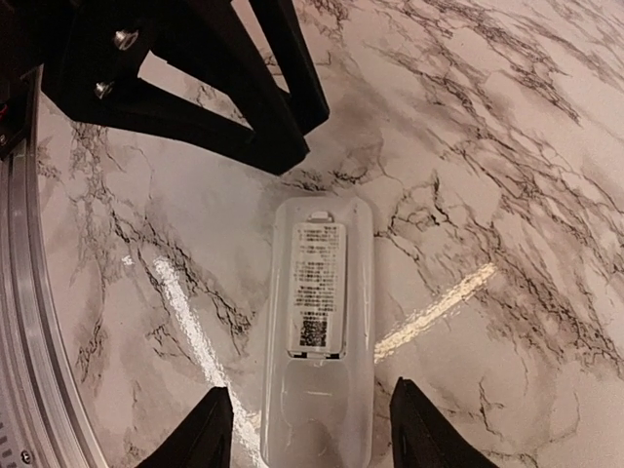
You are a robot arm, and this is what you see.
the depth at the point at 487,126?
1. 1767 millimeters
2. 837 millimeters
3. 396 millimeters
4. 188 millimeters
4. 188 millimeters

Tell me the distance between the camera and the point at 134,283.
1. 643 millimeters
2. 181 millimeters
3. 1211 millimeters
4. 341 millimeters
2. 181 millimeters

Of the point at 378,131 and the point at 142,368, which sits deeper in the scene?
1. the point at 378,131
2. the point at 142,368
1. the point at 378,131

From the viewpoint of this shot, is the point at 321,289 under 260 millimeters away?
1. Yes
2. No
1. Yes

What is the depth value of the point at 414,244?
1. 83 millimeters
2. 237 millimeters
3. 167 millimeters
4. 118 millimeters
3. 167 millimeters

